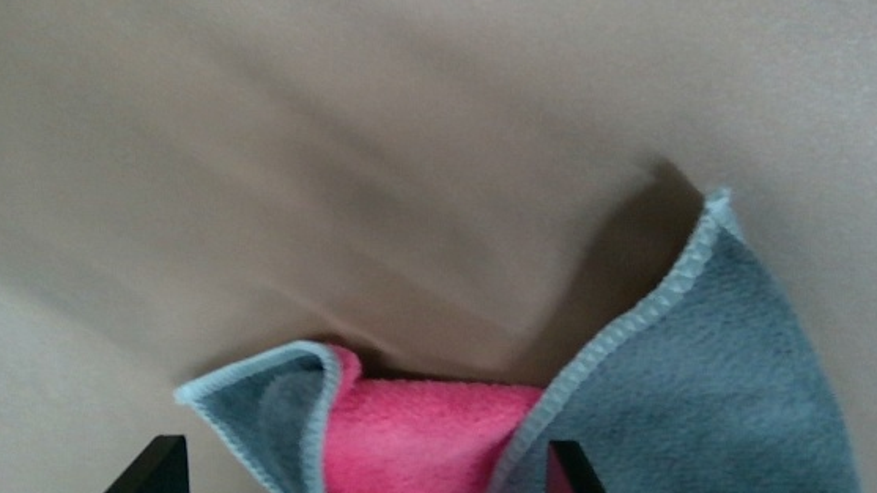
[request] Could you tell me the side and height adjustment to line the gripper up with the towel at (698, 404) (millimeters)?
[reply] Needs 89 millimeters right and 11 millimeters up to point at the towel at (698, 404).
